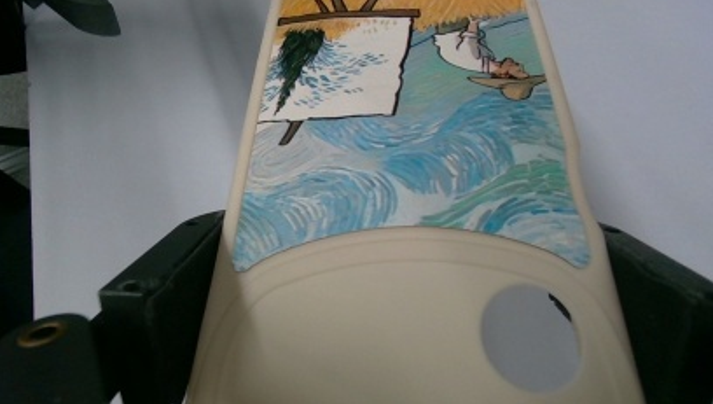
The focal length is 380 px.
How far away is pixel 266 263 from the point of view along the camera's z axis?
69mm

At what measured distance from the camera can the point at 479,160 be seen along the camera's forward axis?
0.236 feet

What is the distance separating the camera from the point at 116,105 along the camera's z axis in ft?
0.78

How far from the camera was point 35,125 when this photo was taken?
243mm

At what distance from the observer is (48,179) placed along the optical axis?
0.731 ft

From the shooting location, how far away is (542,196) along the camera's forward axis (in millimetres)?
69

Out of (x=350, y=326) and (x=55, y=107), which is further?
(x=55, y=107)

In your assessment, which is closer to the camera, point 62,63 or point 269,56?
point 269,56

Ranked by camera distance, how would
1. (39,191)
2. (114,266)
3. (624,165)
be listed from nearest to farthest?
1. (624,165)
2. (114,266)
3. (39,191)

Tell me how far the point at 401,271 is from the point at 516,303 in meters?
0.02

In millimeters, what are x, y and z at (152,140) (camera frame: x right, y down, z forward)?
(-118, -36, 220)

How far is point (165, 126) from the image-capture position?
0.22 metres

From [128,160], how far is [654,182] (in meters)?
0.27

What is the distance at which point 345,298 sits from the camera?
2.54 inches

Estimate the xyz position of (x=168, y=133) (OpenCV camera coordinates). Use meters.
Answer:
(-0.109, -0.040, 0.220)

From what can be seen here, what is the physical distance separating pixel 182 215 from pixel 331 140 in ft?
0.48

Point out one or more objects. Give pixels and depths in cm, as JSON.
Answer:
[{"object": "case", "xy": [406, 208], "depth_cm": 6.9}]

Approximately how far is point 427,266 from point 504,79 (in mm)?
44
